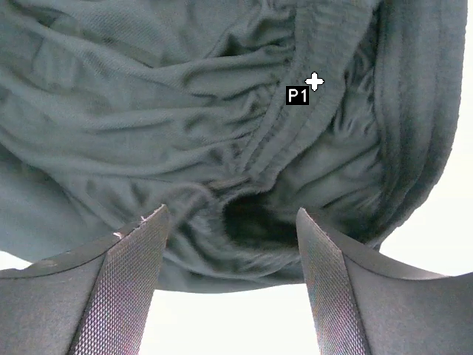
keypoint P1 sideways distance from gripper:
Right: 4.9 centimeters.
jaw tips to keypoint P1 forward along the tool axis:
7.8 centimeters.
